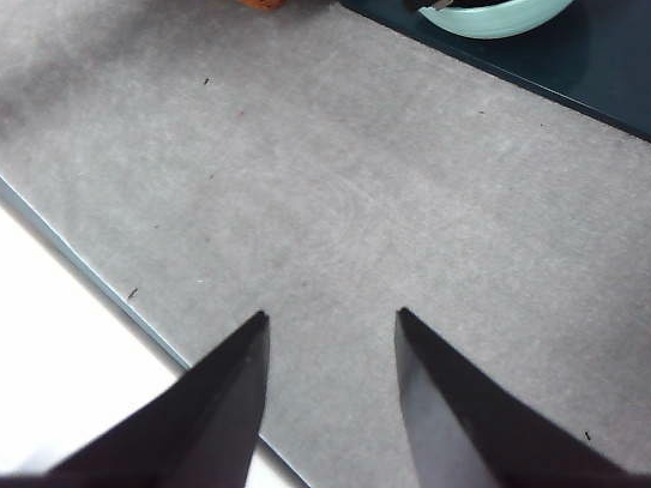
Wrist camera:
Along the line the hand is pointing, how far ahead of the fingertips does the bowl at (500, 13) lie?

182 mm

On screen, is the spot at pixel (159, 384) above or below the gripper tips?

below

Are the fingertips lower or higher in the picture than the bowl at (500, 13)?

lower

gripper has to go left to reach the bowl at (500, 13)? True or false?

false

